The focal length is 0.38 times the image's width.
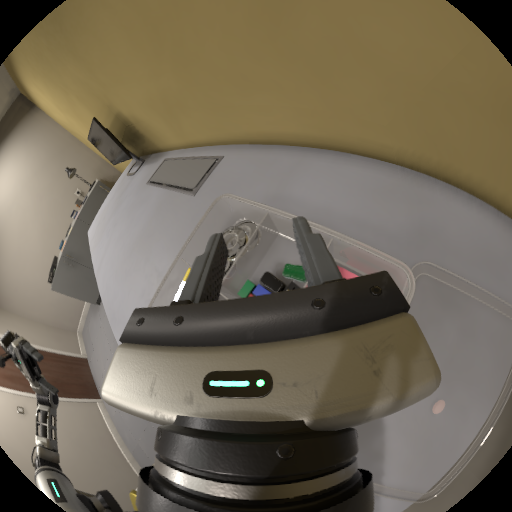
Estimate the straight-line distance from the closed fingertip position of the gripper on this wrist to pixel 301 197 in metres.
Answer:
0.184

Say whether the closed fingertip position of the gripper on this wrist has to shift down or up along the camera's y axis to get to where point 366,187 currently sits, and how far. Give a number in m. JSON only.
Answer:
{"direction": "up", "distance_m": 0.092}

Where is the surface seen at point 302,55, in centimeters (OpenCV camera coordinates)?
(6.4, -27.7, 15.5)

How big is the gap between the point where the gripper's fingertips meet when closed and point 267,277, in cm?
11.4

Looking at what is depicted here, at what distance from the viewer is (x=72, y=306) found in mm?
1997

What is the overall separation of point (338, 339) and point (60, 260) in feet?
8.920

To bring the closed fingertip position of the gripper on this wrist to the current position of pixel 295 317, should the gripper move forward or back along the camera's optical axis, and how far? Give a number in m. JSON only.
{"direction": "back", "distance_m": 0.096}

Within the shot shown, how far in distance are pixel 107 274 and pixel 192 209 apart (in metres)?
0.440

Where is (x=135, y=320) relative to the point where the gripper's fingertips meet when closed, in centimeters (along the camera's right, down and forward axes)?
(-5.5, 4.4, -8.2)

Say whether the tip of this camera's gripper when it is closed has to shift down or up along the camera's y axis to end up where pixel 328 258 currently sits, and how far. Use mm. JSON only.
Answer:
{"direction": "down", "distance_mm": 17}

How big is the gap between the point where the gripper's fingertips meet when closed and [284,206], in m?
0.176

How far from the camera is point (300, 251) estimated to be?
0.118m

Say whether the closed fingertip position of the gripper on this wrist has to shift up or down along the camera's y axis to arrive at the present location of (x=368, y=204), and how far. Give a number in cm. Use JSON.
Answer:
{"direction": "up", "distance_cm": 6.0}

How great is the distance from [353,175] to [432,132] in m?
0.157

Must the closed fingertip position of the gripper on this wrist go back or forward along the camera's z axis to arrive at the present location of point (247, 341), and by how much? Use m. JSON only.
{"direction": "back", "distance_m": 0.099}

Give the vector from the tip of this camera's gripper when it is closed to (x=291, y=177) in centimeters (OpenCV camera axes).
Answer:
(6.2, -12.7, 17.5)

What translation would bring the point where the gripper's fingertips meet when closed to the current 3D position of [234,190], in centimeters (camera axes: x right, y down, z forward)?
(-4.7, -11.9, 22.8)

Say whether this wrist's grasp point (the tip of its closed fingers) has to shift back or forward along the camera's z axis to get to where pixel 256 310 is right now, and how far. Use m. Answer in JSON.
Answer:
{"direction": "back", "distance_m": 0.090}

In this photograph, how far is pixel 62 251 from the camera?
1.442m

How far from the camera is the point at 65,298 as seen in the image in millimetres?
1876
